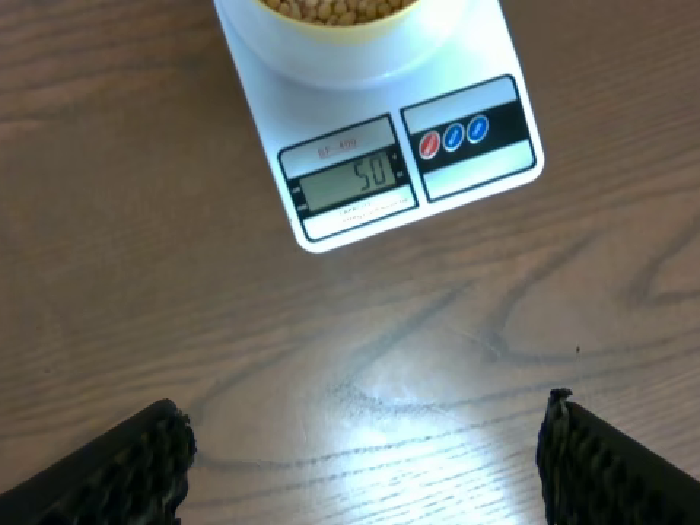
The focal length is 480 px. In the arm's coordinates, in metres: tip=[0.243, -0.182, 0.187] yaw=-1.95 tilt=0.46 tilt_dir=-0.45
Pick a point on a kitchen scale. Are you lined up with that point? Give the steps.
Kitchen scale: pixel (481, 59)
Where the gripper would land: (353, 318)
Offset right in the picture: about 0.071 m
Offset up in the picture: about 0.149 m
Picture right, in the arm's axes = (cos(yaw), sin(yaw)) = (cos(-1.95), sin(-1.95)) = (-0.370, -0.929)
Picture up, in the arm's axes = (-sin(yaw), cos(yaw)) = (0.929, -0.370)
Move = offset right * picture right + offset up * picture up = 0.071 * (-0.370, -0.929) + 0.149 * (0.929, -0.370) = (0.112, -0.121) m
New position = tip + move = (0.243, -0.182) + (0.112, -0.121) = (0.355, -0.303) m
Length of the move = sqrt(0.112^2 + (-0.121)^2) = 0.165 m
Lined up (within 0.02 m)? 0.165 >= 0.02, so no
